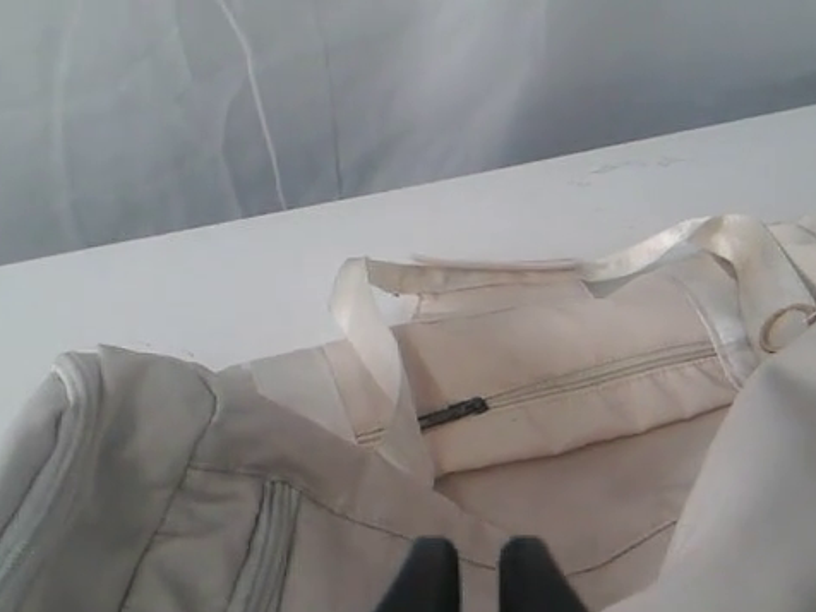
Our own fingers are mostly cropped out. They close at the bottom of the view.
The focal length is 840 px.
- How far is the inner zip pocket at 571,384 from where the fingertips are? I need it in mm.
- Estimated at 339 mm.
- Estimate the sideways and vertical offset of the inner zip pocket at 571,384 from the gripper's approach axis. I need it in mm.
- You'd move 54 mm to the right and 93 mm down.
